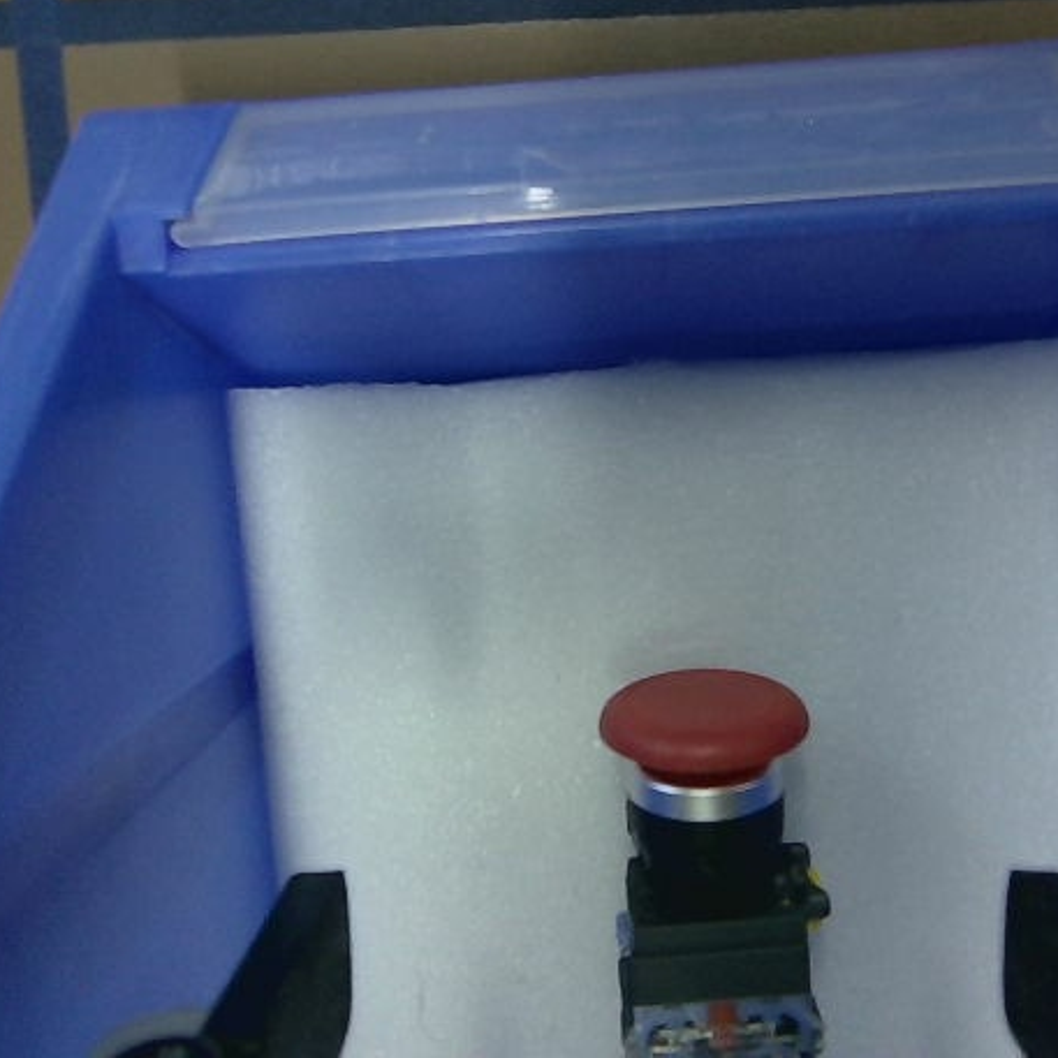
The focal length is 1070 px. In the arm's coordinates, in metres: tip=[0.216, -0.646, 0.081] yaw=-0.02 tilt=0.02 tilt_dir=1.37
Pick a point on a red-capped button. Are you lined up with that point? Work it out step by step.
Red-capped button: at (704, 839)
Spot straight below the gripper: (674, 816)
Error right in the image ≈ 0.005 m
Error up in the image ≈ -0.004 m
Image right, in the arm's axes = (cos(yaw), sin(yaw)) = (cos(-0.02), sin(-0.02)) = (1.000, -0.020)
Image up, in the arm's axes = (-sin(yaw), cos(yaw)) = (0.020, 1.000)
Move = error right × image right + error up × image up = 0.005 × (1.000, -0.020) + (-0.004) × (0.020, 1.000) = (0.005, -0.004) m
Target = tip + move = (0.216, -0.646) + (0.005, -0.004) = (0.221, -0.650) m
Length of the move = √(0.005² + (-0.004)²) = 0.006 m
Lined up (within 0.02 m)? 0.006 < 0.02, so yes
